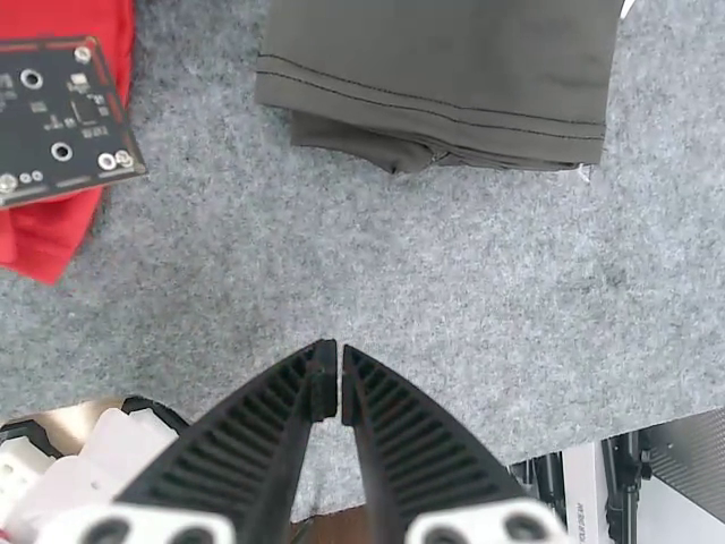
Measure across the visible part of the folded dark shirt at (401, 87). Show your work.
Real span ≈ 15.4 cm
Edge pixels: (255, 87), (608, 87)
Apparent span = 608 − 255 = 353 px
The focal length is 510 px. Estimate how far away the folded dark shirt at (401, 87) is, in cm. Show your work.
Depth = focal length × real span / apparent span = 510 × 15.4 / 353 = 22.2 cm
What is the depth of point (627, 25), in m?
0.264
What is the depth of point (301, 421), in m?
0.111
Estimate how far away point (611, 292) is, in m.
0.296
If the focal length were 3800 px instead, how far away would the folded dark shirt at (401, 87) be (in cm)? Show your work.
Depth = focal length × real span / apparent span = 3800 × 15.4 / 353 = 165.8 cm
